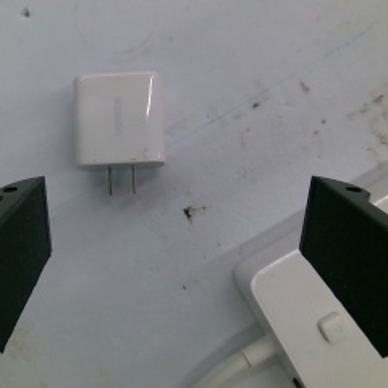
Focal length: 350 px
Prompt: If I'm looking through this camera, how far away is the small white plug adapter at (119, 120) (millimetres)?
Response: It's 178 mm away.

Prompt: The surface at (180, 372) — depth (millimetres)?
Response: I'd say 200 mm.

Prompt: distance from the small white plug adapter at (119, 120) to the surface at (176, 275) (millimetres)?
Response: Around 93 mm, point to point.

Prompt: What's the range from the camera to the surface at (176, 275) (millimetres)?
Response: Its depth is about 203 mm.

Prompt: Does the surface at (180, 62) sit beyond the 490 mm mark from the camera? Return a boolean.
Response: false

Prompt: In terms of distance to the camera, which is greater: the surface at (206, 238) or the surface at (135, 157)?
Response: The more distant is the surface at (206, 238).

